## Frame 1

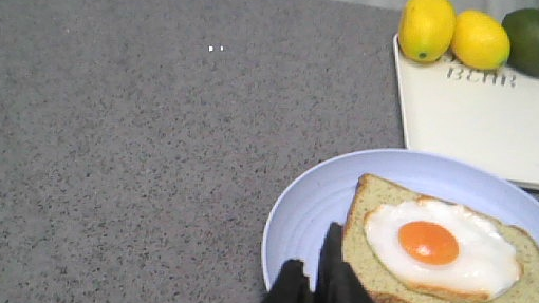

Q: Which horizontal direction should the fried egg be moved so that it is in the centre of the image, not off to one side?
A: Left
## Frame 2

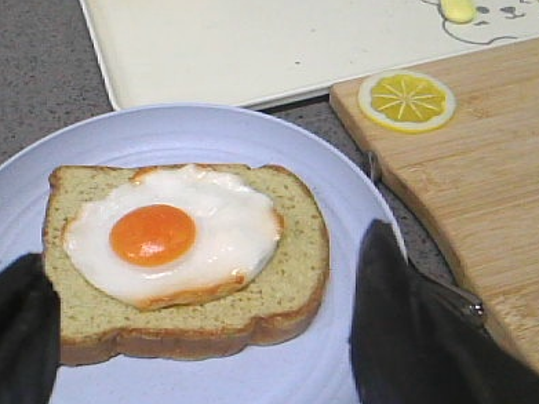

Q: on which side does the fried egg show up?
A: Left
